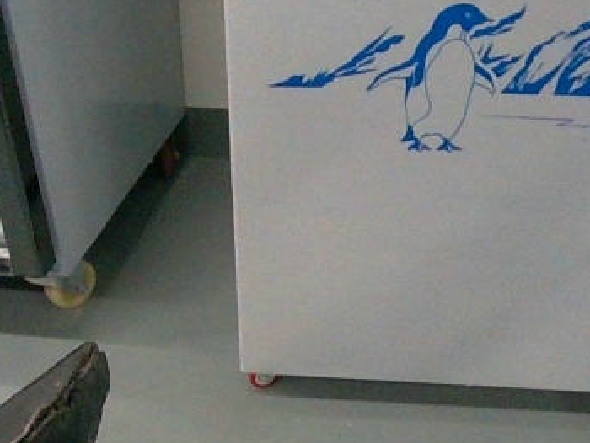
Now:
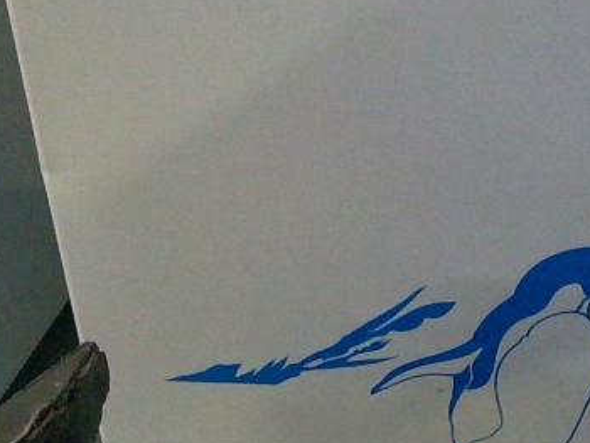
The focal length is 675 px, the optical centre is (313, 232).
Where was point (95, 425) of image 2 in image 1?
on the gripper
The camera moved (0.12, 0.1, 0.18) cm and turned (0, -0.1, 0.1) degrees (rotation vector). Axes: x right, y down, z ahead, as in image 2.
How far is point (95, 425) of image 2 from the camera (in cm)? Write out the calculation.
Match in image 1: it moves with the camera, so can't triangulate
Estimated depth ≈ 9.7 cm
